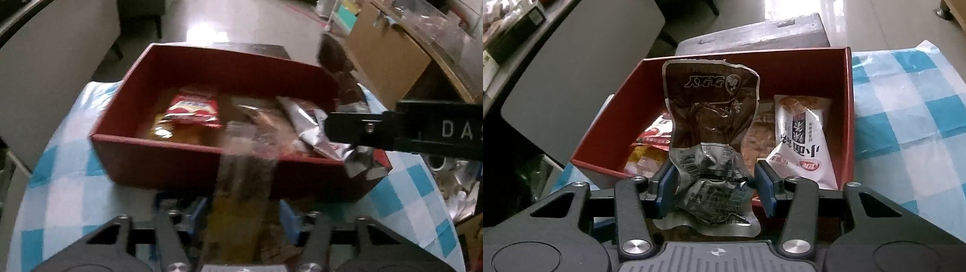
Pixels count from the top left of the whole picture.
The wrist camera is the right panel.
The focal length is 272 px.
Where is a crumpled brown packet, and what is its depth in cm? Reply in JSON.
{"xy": [711, 105], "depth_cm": 14.4}
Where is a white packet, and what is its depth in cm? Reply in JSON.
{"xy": [798, 141], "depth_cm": 24.4}
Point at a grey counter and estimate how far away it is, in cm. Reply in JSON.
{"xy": [573, 39], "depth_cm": 53.2}
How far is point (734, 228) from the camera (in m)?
0.12
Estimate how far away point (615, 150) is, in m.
0.32
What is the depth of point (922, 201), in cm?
18.2
